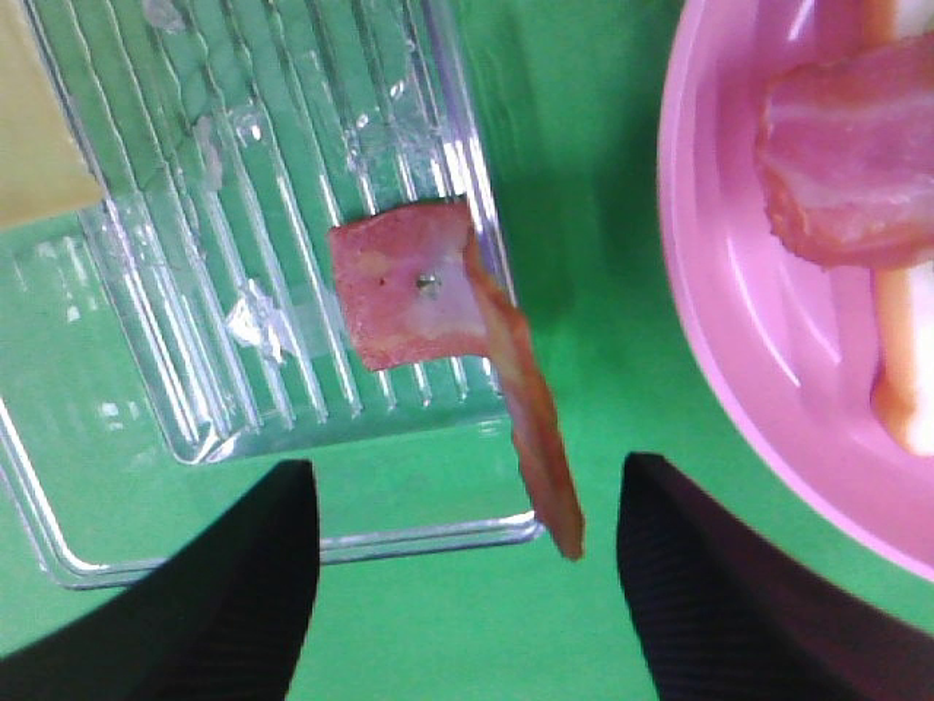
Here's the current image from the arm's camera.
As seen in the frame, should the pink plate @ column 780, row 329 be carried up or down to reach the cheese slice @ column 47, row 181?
up
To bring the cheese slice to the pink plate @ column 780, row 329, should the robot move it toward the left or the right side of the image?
right
